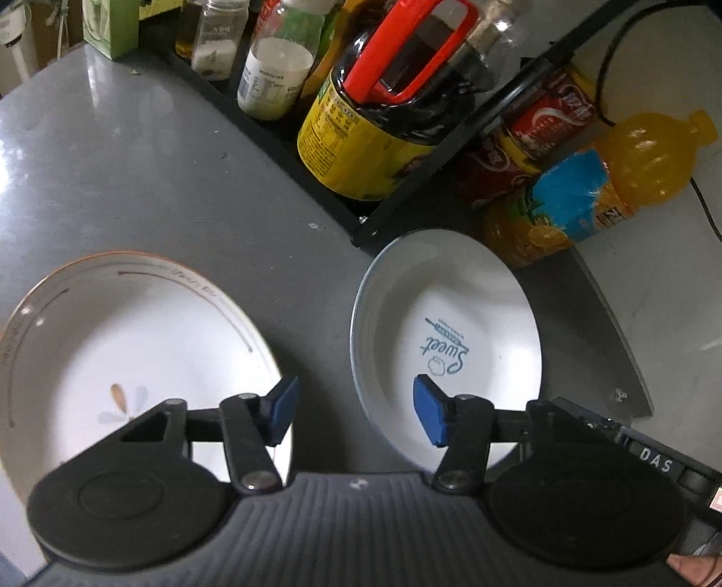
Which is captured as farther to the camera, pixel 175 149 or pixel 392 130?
pixel 175 149

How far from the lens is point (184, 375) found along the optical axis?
188mm

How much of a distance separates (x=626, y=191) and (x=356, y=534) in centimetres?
30.8

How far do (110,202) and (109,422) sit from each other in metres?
0.158

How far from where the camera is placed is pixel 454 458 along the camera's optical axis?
67 millimetres

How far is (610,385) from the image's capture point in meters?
0.423

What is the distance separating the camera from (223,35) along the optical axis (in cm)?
21.0

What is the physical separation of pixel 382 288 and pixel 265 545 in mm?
225

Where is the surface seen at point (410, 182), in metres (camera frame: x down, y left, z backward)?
(-0.073, -0.032, -0.200)

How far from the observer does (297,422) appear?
0.221 meters

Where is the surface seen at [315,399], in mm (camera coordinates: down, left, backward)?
(70, 30, -231)

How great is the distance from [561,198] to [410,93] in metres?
0.177

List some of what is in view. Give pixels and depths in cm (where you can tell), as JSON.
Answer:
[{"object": "grey countertop", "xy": [158, 181], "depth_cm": 21.9}, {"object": "black wire rack", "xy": [451, 136]}]

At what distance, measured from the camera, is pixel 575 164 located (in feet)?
0.789

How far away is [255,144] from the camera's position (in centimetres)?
26.4

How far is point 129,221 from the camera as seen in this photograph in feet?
0.665

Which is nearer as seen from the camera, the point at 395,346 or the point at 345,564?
the point at 345,564

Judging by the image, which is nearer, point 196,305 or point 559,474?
point 559,474
